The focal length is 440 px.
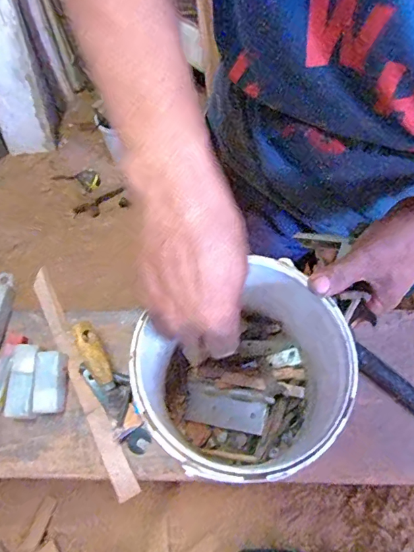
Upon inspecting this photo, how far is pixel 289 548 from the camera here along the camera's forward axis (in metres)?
0.59

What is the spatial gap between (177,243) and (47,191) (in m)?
1.40

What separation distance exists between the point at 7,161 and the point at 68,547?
1332 millimetres

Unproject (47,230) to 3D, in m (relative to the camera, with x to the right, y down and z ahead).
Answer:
(-0.533, -0.152, 1.469)

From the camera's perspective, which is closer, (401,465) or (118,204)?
(401,465)

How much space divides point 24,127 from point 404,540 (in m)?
1.60

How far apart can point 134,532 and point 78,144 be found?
1360 mm

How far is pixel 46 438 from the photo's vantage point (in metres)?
0.52

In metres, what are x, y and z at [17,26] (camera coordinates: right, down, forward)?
(-0.569, -0.750, 1.322)

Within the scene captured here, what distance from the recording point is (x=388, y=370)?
1.794 ft

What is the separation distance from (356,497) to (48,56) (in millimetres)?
1622

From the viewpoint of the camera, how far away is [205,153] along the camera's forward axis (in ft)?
0.91

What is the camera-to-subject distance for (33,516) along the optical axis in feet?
2.30

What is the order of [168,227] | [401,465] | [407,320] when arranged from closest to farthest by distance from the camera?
1. [168,227]
2. [401,465]
3. [407,320]

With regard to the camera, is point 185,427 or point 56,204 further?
point 56,204

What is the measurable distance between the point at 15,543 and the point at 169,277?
64.3cm

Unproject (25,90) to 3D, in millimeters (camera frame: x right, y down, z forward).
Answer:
(-611, -627, 1483)

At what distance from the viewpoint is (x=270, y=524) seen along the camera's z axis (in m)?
0.60

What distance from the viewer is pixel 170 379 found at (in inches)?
20.65

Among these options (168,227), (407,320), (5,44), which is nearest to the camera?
(168,227)

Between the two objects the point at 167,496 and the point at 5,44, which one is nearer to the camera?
the point at 167,496

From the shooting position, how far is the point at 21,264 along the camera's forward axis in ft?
4.60

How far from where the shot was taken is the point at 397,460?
50.3cm
